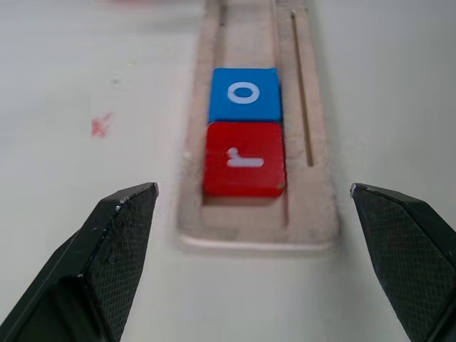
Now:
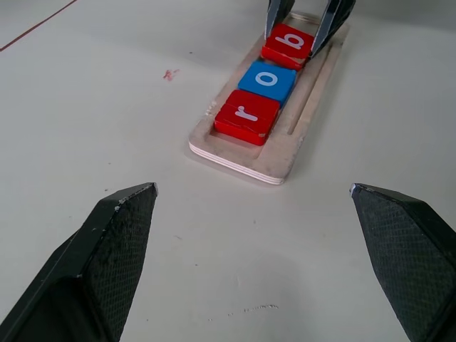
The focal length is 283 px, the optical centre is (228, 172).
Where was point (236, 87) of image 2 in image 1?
[209, 120]
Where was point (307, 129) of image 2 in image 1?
[327, 148]
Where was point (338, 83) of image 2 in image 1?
[329, 67]
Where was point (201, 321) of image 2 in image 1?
out of view
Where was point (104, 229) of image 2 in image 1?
on the gripper
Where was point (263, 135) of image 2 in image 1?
[283, 184]
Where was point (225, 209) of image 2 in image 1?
[282, 326]
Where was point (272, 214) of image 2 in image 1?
[348, 303]
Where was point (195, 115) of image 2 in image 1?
[169, 185]
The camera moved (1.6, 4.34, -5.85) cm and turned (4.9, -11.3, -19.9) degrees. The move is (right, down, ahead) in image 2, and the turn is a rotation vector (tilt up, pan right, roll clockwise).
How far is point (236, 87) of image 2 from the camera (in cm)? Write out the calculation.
Match in image 1: (209, 120)
Lens distortion: small
Without the rotation = (209, 120) rotated by (-4.9, 11.3, 19.9) degrees = (279, 150)
Parallax in y = 150 − 87 = 63 px
Pixels from centre = 150 − 172 = -22 px
Depth = (focal length × move down − pixels from centre × move ahead) ÷ parallax = (283 × 4.34 − (-22) × (-5.85)) ÷ 63 = (1228.22 − 128.7) ÷ 63 = 1099.52 ÷ 63 = 17.5 cm
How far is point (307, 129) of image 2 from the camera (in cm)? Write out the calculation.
Match in image 1: (327, 148)
Lens distortion: small
Without the rotation = (327, 148) rotated by (-4.9, 11.3, 19.9) degrees = (393, 220)
Parallax in y = 220 − 129 = 91 px
Pixels from centre = 220 − 172 = 48 px
Depth = (focal length × move down − pixels from centre × move ahead) ÷ parallax = (283 × 4.34 − 48 × (-5.85)) ÷ 91 = (1228.22 − (-280.8)) ÷ 91 = 1509.02 ÷ 91 = 16.6 cm
